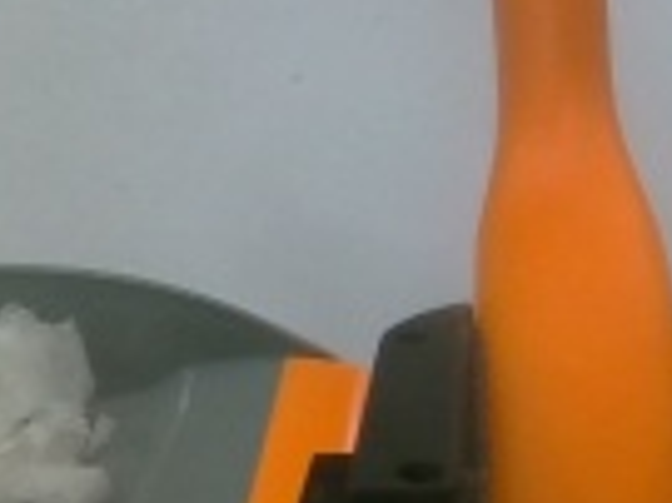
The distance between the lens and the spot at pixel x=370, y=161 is 0.258 m.
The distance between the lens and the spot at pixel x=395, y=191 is 0.247 m.
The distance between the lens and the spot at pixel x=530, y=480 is 0.088 m.
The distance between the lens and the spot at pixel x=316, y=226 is 0.242 m.
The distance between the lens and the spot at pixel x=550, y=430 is 0.092 m.
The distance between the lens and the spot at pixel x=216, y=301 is 0.223 m.
